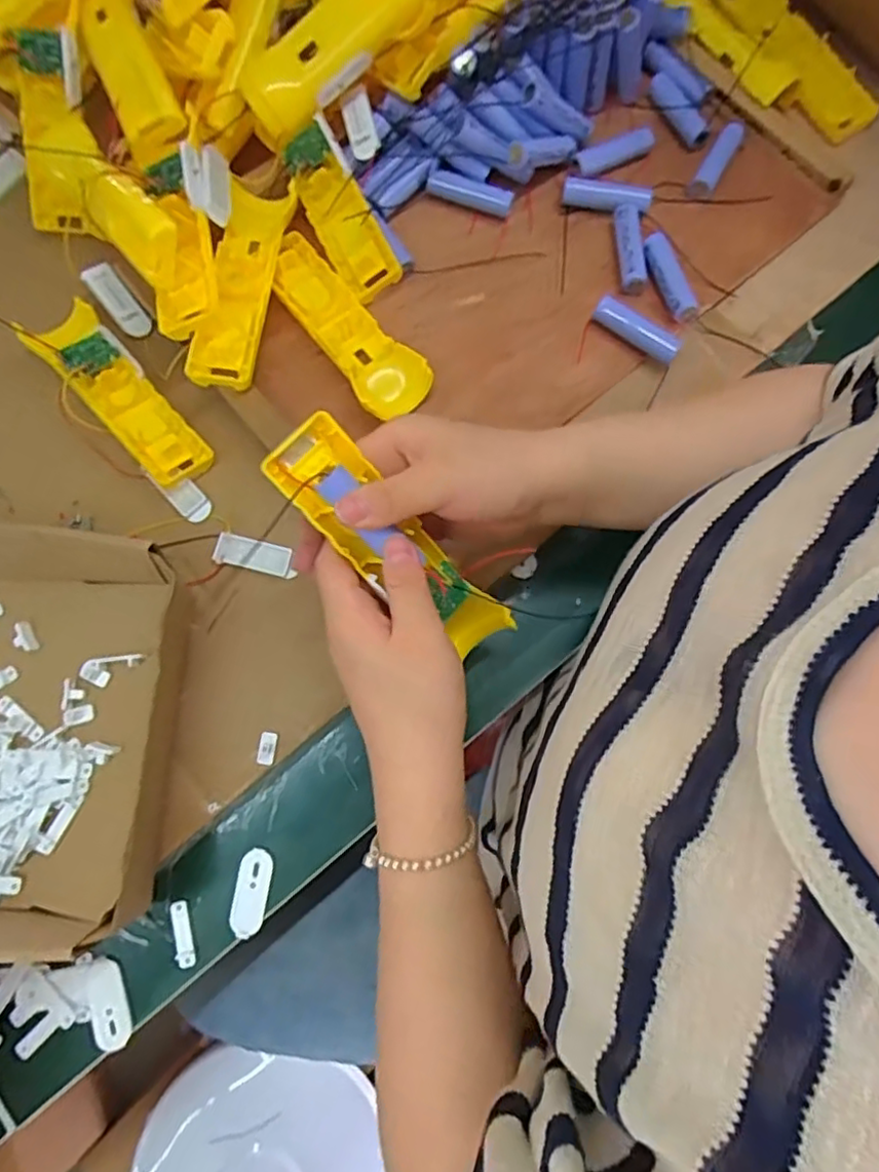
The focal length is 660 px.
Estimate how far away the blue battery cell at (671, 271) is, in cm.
48.4
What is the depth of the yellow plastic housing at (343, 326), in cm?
46.3
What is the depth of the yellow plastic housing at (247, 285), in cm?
46.0
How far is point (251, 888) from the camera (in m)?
0.41
